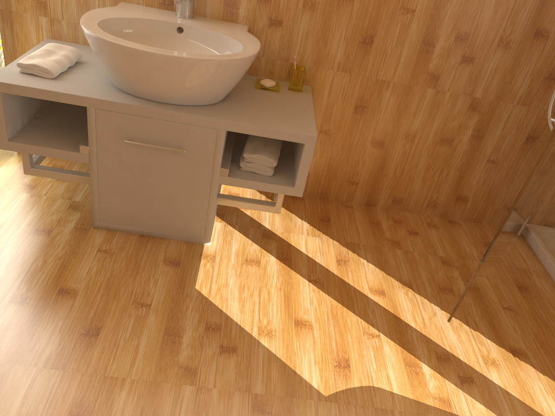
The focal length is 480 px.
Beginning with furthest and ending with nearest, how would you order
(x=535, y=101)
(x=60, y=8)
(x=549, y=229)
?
(x=549, y=229) > (x=535, y=101) > (x=60, y=8)

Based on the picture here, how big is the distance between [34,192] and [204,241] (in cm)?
78

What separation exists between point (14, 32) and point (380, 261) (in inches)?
72.3

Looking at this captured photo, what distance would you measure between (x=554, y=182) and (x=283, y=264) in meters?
1.46

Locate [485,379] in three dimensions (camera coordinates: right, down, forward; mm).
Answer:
(729, 602, 1686)

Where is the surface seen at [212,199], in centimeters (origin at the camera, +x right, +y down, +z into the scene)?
(-25, -3, 188)

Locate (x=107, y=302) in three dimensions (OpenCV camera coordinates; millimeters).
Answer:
(-587, 327, 1659)

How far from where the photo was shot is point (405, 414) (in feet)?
4.96

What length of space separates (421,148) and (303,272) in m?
0.86

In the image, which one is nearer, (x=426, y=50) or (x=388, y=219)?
(x=426, y=50)

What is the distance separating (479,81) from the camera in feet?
6.91

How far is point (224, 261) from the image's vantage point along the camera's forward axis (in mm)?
1940

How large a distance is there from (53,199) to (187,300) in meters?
0.81

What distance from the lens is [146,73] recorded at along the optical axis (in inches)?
62.5

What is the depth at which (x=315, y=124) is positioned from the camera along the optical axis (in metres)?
1.79

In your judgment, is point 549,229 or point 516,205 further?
point 549,229

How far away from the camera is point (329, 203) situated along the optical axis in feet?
7.98

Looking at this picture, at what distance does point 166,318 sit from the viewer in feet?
5.41

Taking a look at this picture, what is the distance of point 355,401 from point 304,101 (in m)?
1.15

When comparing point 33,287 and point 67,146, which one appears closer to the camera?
point 33,287

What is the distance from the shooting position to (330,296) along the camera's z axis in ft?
6.19

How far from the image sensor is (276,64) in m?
2.07

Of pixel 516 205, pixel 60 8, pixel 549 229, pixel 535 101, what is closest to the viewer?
pixel 516 205
